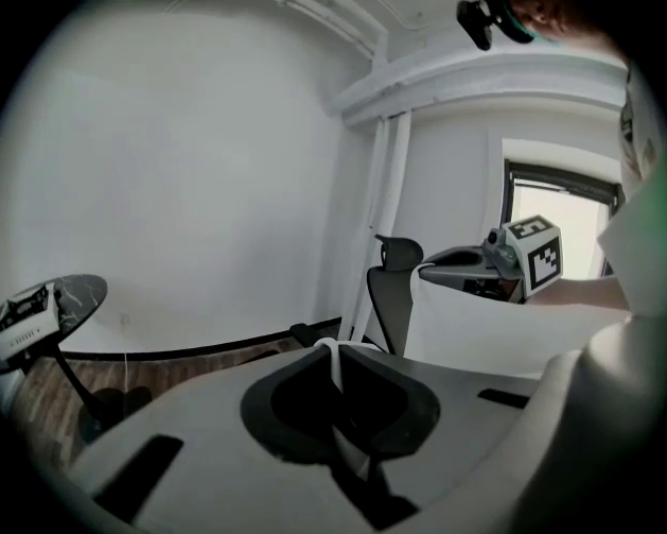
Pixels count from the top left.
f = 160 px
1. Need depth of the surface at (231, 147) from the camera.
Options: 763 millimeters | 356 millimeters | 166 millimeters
763 millimeters
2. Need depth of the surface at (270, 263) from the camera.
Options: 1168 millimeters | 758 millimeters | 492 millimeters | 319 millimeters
1168 millimeters
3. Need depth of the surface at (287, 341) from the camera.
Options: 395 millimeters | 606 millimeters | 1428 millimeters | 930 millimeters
1428 millimeters
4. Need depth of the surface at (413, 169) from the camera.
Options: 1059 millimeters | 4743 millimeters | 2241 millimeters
1059 millimeters
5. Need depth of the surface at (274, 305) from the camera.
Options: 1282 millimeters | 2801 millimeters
1282 millimeters
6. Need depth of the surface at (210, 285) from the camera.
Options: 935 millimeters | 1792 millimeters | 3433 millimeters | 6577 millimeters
935 millimeters
